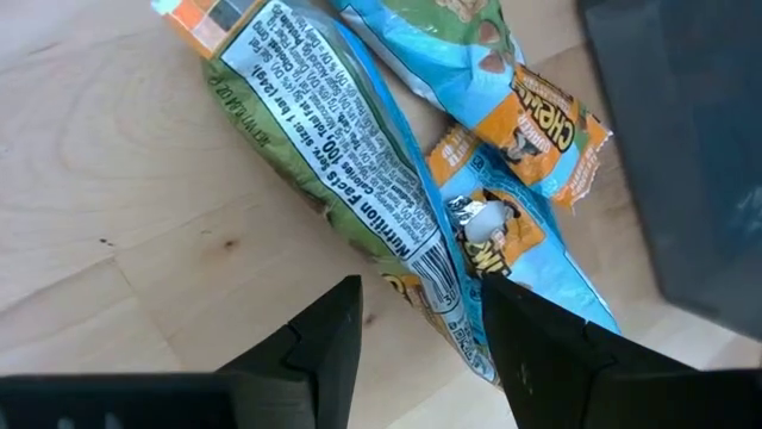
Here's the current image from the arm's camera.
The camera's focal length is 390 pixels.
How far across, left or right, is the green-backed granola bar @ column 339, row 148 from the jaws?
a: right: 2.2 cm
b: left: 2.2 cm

b

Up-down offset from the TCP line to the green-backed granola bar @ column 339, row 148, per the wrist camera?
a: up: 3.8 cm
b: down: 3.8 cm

a

